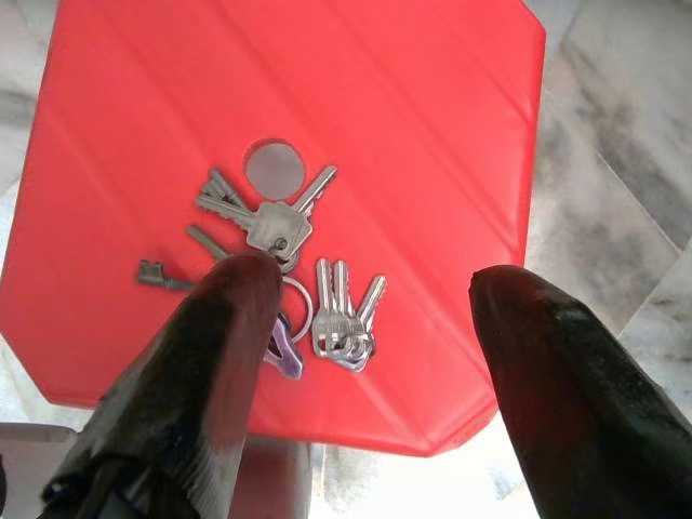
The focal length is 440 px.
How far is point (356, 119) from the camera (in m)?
0.211
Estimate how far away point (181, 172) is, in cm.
20.9
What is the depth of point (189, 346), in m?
0.062
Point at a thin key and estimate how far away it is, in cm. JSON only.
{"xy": [304, 204], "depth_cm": 20.5}
